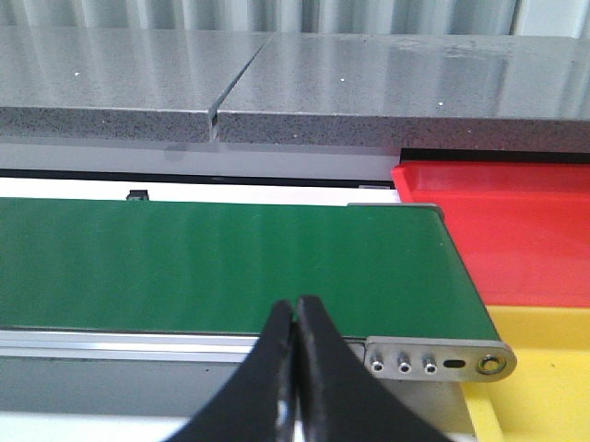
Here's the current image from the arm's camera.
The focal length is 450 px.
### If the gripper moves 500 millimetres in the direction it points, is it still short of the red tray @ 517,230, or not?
No

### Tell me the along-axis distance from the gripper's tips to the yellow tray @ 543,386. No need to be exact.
15 centimetres

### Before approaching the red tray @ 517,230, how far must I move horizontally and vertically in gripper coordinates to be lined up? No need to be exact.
23 centimetres right; 12 centimetres down

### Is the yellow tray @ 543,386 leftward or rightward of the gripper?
Right

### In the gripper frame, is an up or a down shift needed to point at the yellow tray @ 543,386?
Down

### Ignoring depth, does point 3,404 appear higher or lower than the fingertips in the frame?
Lower

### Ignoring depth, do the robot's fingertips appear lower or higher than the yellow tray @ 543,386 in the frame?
Higher

